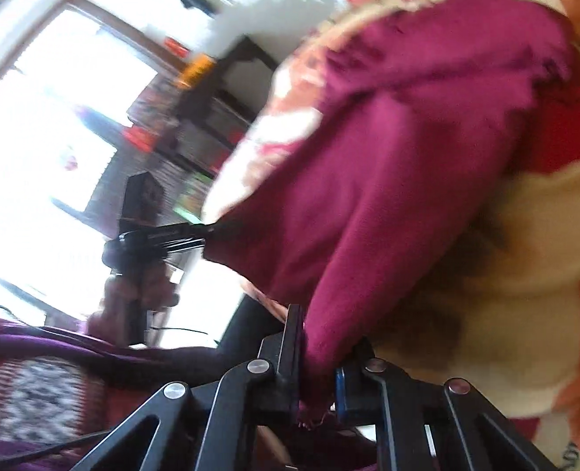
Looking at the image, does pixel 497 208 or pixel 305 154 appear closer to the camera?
pixel 497 208

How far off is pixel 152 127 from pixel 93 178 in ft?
2.178

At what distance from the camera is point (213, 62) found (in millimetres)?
1577

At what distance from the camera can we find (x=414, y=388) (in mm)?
65

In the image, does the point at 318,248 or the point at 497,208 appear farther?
the point at 318,248

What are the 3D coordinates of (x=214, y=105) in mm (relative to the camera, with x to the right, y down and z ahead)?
(-726, -1222, 2303)

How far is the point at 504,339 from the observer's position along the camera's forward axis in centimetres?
11.9

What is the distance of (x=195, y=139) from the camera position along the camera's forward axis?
7.020 feet

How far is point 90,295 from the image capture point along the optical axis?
1823 mm

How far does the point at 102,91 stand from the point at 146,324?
8.272ft

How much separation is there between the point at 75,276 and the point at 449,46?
256.1cm

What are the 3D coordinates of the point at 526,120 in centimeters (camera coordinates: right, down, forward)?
(18.9, -9.6, 14.3)

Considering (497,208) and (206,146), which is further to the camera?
(206,146)

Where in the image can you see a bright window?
[42, 129]

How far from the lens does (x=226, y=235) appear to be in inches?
11.66

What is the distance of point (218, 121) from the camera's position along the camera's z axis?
2.368 meters

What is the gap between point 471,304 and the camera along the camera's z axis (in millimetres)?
141

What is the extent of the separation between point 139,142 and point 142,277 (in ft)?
7.012
